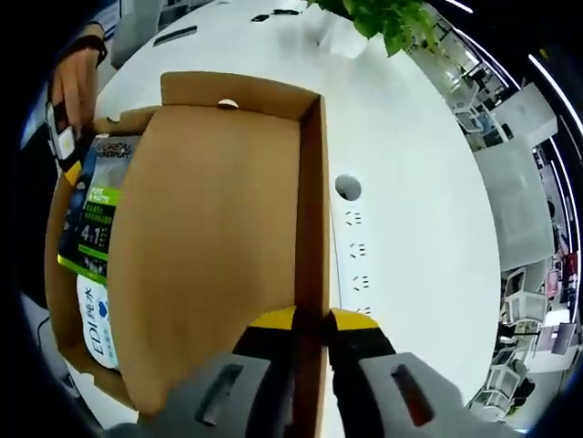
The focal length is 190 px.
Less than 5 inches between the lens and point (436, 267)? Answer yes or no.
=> no
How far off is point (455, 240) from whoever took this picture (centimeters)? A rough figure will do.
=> 30 centimeters
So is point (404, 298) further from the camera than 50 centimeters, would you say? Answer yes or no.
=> no
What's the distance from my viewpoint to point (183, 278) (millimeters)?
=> 112 millimeters
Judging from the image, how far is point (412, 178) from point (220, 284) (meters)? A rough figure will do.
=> 0.33 meters
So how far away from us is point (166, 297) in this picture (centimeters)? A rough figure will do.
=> 10 centimeters
